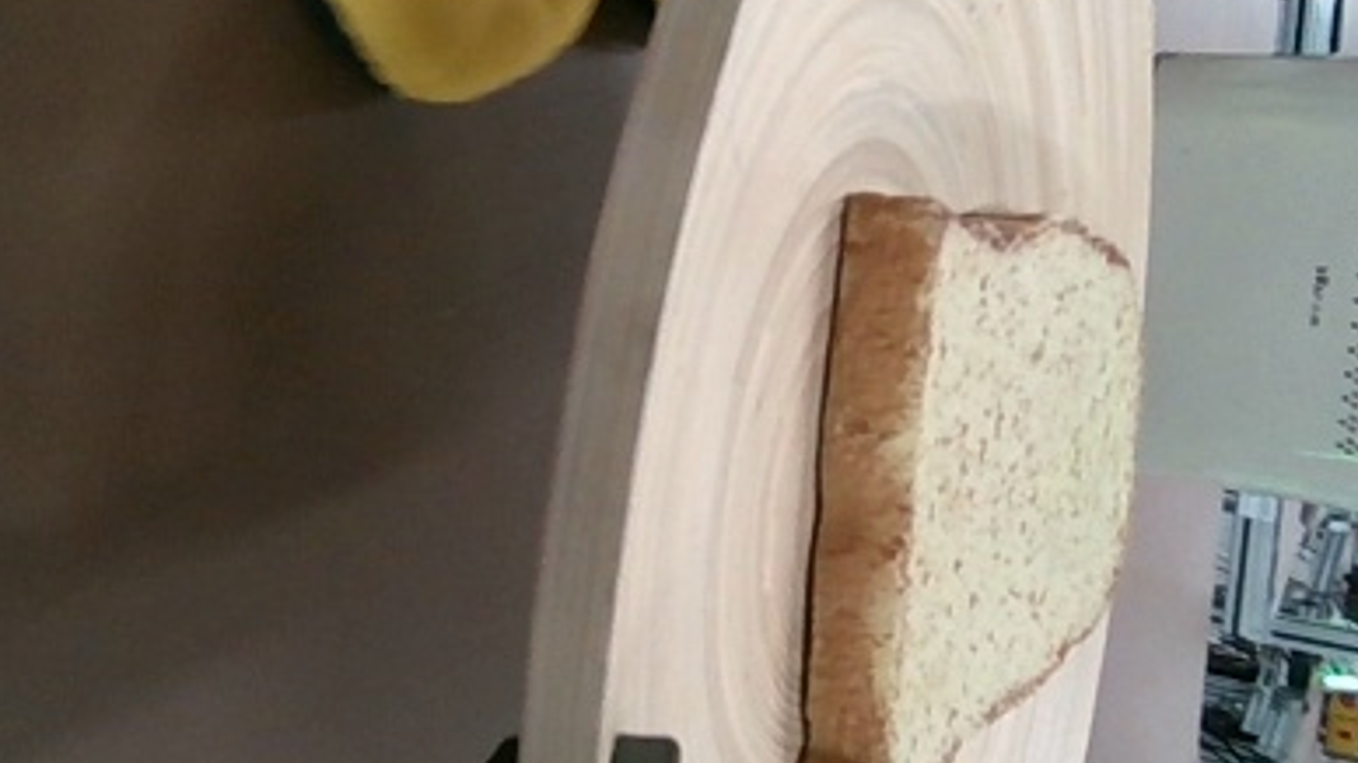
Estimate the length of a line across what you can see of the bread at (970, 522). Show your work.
Actual size ≈ 10.3 cm
Edge pixels: (950, 761), (997, 217)
Apparent size = √((997 - 950)² + (761 - 217)²) = 546 px
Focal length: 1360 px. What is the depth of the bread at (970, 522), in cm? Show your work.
Depth = focal length · actual size / apparent size = 1360 · 10.3 / 546 = 25.7 cm
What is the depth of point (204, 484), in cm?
23.1
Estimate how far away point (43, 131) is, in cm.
19.7
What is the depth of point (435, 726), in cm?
29.4
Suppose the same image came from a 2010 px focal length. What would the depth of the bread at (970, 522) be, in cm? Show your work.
Depth = focal length · actual size / apparent size = 2010 · 10.3 / 546 = 37.9 cm
